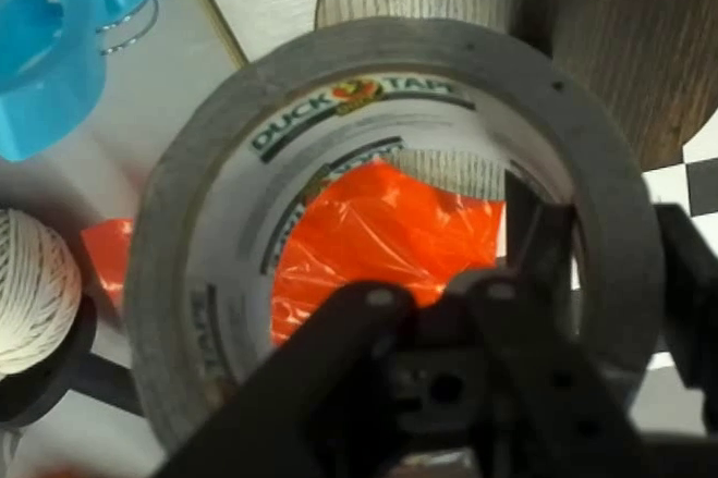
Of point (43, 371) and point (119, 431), point (43, 371) is higher.
